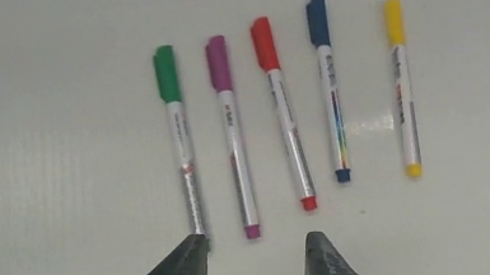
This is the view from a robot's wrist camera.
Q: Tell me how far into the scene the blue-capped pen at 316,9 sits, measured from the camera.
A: ~14.3 inches
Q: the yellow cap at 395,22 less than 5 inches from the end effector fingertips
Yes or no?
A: No
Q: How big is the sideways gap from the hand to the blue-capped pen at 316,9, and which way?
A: 1.3 inches to the right
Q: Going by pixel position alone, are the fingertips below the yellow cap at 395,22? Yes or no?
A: Yes
